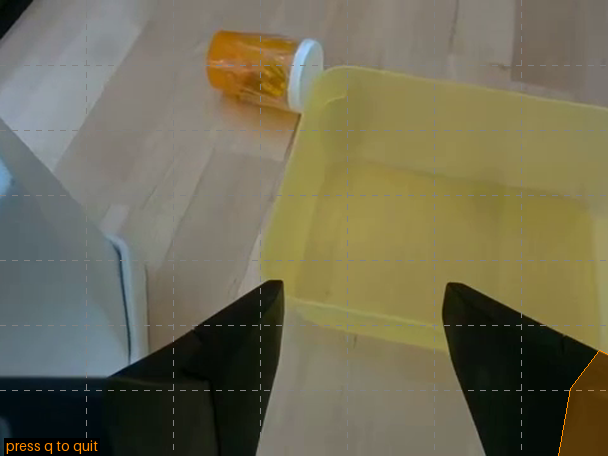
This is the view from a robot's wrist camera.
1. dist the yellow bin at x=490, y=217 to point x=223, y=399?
8.7 inches
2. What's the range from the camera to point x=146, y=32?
12.9 inches
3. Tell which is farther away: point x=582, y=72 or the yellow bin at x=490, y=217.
point x=582, y=72
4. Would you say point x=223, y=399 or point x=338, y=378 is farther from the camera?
point x=338, y=378
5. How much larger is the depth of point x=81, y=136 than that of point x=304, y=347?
2.7 inches
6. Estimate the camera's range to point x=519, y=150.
8.9 inches
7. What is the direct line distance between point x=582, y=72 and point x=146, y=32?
13.2 inches
